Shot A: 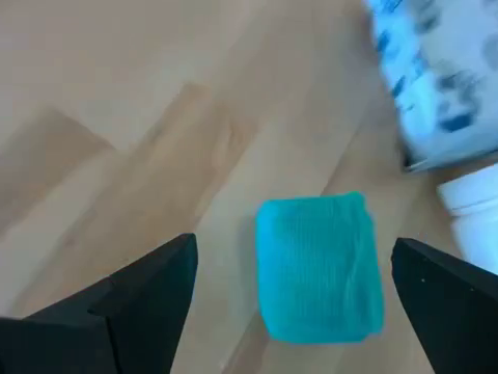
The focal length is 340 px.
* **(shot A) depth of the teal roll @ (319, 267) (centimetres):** 12
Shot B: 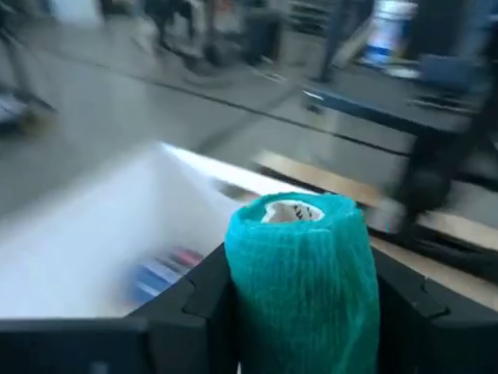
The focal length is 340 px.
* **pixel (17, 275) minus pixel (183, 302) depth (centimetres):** 30
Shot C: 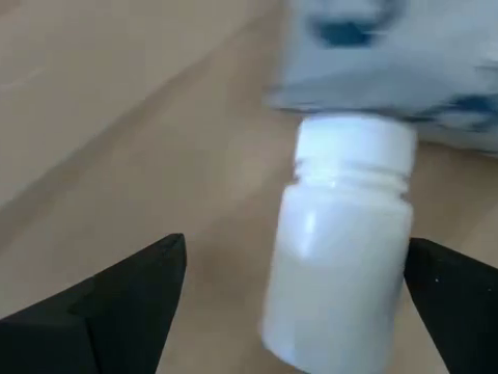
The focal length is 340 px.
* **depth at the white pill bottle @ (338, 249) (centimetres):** 9
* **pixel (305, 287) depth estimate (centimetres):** 9
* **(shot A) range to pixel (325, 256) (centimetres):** 12
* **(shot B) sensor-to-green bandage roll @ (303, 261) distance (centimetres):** 6
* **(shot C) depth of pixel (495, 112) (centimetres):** 9
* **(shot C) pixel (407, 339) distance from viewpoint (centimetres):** 14
